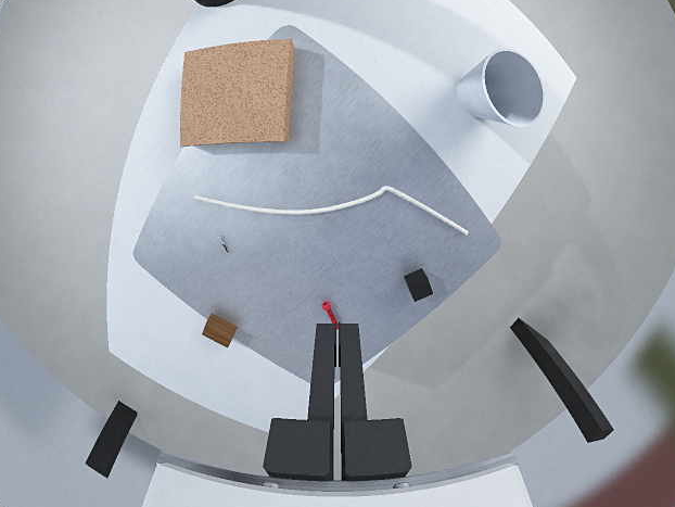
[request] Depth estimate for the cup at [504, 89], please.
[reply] approx. 240 mm
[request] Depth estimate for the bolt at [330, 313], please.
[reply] approx. 381 mm
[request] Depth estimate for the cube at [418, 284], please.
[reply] approx. 342 mm
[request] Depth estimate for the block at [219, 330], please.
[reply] approx. 377 mm
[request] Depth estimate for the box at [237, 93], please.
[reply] approx. 238 mm
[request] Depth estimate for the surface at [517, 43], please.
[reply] approx. 225 mm
